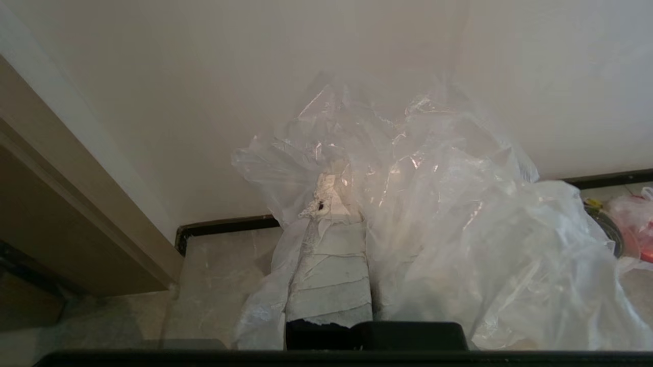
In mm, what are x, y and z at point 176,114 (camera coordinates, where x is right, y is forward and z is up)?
(-283, 615, 133)

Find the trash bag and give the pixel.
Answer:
(448,234)

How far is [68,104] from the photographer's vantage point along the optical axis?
21.31 inches

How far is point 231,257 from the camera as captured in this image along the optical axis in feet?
2.810

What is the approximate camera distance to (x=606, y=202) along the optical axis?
0.824m

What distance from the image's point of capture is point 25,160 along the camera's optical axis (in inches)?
17.99

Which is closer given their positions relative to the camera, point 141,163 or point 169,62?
point 169,62

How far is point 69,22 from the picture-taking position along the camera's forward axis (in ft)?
1.568

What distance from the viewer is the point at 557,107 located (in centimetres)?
69.0

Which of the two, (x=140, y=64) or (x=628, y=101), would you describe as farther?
(x=628, y=101)

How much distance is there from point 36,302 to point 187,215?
1.172 ft

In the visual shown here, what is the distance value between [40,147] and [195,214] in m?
0.414

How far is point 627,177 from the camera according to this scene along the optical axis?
0.906m

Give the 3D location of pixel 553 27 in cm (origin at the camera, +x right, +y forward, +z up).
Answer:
(38.2, 55.4, 26.8)

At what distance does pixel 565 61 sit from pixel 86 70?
83.6cm

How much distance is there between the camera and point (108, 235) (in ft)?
1.996

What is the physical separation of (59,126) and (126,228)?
22.0 cm

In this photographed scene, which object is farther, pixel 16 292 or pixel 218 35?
pixel 16 292
